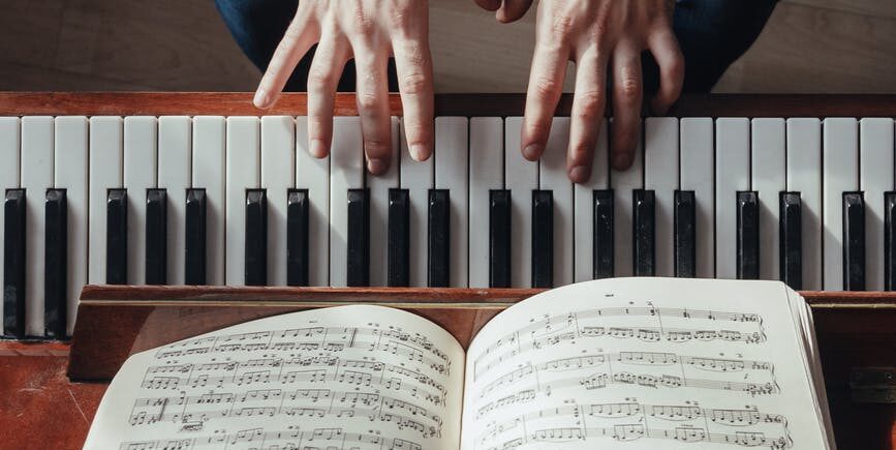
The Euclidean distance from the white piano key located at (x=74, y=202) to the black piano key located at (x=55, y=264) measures 4.3 centimetres.
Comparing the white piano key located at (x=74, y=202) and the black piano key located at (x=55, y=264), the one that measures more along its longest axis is the white piano key.
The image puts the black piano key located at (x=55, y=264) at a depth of 83.5 centimetres.
